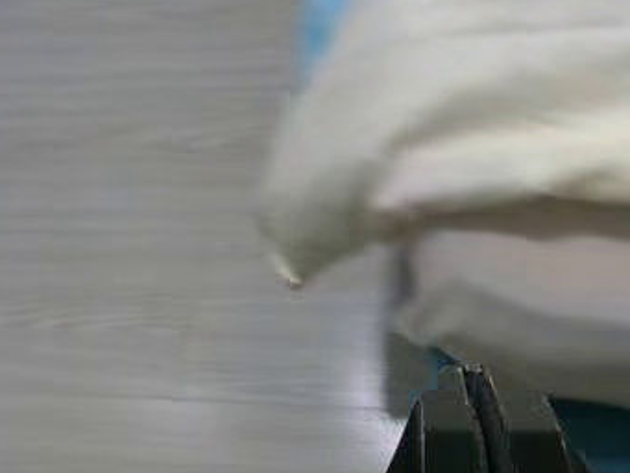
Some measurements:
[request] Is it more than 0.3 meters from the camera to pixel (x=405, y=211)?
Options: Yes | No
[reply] Yes
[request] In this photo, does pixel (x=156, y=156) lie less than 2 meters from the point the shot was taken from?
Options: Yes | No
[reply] Yes
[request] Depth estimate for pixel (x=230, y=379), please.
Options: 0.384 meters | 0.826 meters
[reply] 0.826 meters
